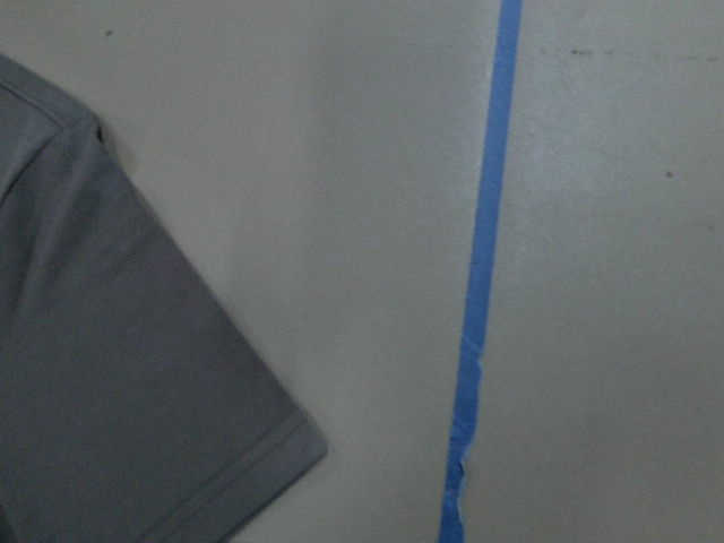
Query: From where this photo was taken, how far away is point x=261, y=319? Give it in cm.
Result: 24.2 centimetres
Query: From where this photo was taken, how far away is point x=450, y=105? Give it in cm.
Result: 25.4 centimetres
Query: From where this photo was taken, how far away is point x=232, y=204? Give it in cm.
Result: 25.8 centimetres
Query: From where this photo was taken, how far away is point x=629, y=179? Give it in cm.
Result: 23.3 centimetres
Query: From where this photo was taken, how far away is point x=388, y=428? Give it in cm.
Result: 22.3 centimetres
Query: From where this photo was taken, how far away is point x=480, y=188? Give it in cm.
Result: 24.2 centimetres
